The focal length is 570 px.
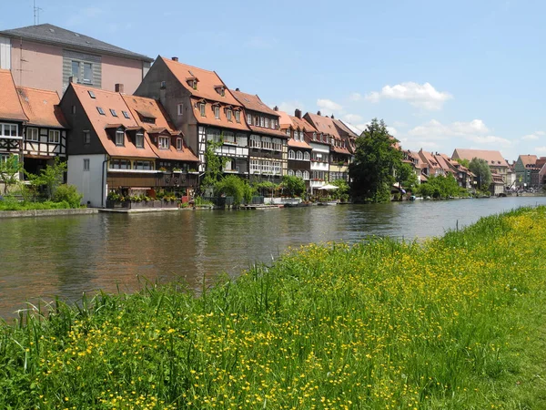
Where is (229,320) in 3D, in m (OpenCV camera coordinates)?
(-0.62, 1.66, 8.16)

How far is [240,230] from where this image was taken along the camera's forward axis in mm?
33188

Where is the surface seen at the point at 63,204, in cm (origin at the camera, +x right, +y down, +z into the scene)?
(-1657, -4, 4478)

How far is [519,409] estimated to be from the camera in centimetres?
604

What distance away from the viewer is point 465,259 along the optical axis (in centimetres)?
1498

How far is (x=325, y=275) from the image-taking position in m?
12.8

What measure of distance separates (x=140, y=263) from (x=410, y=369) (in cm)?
1403

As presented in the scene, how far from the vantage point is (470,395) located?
6.36 m

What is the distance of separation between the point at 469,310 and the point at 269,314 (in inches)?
134

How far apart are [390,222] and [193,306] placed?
3326cm

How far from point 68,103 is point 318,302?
4915 cm

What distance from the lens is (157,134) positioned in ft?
190

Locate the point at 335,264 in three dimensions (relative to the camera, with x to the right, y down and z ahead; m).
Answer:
(1.56, 1.49, 14.16)

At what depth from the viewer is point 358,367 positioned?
6.91m

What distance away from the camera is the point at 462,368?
23.3 feet

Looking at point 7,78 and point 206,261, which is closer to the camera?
point 206,261

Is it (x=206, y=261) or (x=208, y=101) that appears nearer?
(x=206, y=261)

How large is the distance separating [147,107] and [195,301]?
5578cm

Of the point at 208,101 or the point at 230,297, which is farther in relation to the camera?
the point at 208,101

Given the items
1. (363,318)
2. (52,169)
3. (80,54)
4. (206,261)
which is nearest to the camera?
(363,318)

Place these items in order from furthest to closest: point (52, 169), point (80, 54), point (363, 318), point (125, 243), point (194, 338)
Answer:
point (80, 54) → point (52, 169) → point (125, 243) → point (363, 318) → point (194, 338)

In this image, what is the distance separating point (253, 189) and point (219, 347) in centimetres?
5634

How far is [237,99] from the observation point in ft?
239
